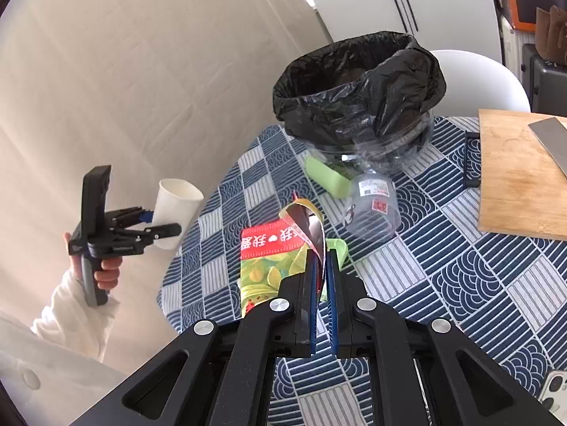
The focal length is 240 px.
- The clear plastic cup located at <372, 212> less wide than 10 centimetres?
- Yes
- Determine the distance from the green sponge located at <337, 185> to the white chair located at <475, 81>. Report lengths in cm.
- 40.9 centimetres
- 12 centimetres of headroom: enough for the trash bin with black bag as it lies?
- No
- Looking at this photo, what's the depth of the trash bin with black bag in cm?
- 26.2 centimetres
